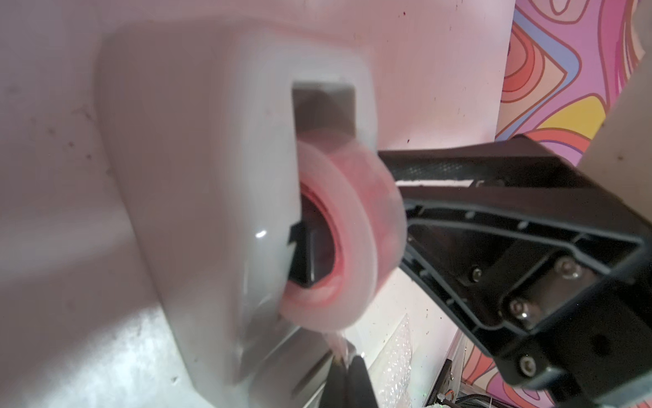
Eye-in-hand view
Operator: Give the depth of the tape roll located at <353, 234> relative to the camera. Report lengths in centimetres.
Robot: 6.4
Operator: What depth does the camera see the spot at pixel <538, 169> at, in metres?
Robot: 0.108
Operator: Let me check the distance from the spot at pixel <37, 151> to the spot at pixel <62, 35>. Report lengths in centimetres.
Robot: 2.4
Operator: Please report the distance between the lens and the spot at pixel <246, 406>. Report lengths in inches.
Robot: 3.7
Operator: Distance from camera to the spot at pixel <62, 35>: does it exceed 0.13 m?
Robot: No.
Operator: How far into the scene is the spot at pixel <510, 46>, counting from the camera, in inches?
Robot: 19.9
